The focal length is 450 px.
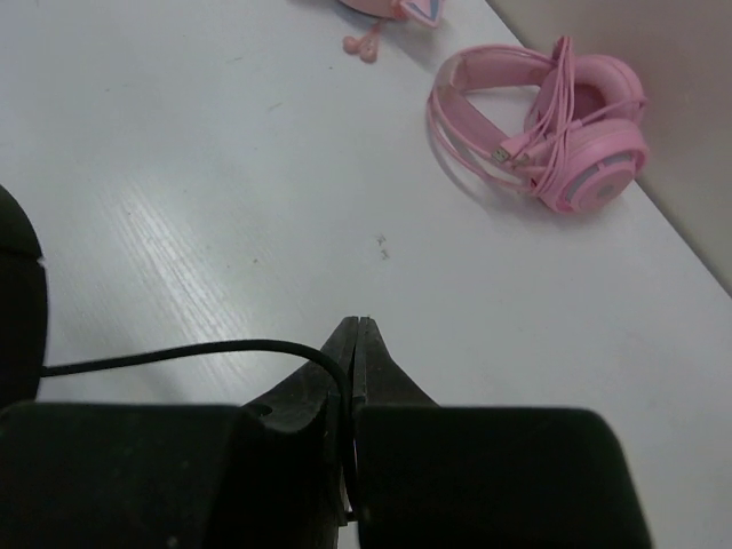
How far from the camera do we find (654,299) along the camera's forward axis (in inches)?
18.60

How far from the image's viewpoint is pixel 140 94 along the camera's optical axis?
0.408 meters

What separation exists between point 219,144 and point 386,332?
0.229m

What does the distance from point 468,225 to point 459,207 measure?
2.1cm

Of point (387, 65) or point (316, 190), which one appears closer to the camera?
point (316, 190)

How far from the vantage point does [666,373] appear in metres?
0.447

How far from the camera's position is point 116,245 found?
0.362 m

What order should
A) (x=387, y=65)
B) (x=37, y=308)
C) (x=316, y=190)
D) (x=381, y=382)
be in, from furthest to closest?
(x=387, y=65)
(x=316, y=190)
(x=37, y=308)
(x=381, y=382)

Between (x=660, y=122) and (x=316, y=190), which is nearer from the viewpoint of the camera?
(x=316, y=190)

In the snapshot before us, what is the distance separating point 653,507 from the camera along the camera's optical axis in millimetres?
400

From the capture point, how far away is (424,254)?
1.396 feet

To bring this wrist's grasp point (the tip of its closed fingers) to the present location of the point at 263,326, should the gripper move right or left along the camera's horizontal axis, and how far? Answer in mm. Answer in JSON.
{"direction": "left", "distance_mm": 87}

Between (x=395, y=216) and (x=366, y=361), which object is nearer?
(x=366, y=361)

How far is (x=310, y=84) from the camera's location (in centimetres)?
45.5

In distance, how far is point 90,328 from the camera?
339mm

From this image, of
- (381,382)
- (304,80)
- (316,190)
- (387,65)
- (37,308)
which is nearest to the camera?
(381,382)

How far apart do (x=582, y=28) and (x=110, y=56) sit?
0.478 metres

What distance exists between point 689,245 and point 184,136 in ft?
1.804

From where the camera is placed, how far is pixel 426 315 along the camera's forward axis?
40.6 cm

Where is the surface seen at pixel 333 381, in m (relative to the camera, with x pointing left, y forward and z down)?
(0.009, 0.090, 0.022)

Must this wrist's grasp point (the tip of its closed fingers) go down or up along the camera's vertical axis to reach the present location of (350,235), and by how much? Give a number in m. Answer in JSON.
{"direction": "up", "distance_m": 0.052}

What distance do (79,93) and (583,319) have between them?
1.694 feet

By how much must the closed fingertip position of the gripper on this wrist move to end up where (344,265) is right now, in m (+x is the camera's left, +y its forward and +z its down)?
(0.022, 0.254, -0.024)

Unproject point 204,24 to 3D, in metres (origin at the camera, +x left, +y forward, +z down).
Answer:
(0.173, 0.448, -0.249)

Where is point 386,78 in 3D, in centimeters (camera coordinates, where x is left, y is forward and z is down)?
(-1.1, 48.0, -20.7)

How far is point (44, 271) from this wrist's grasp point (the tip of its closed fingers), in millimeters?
95

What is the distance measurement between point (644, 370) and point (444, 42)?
415 millimetres
